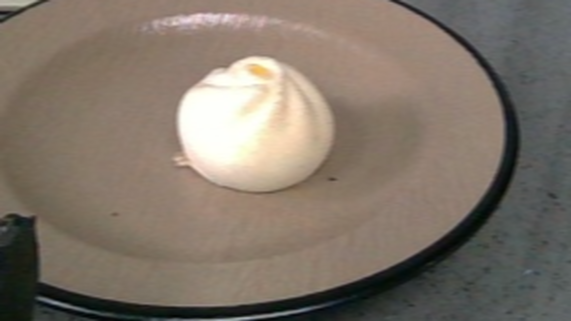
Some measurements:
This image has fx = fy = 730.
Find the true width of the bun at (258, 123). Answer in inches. 2.3 inches or so.
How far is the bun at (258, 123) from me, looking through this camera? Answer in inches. 9.9 inches from the camera.
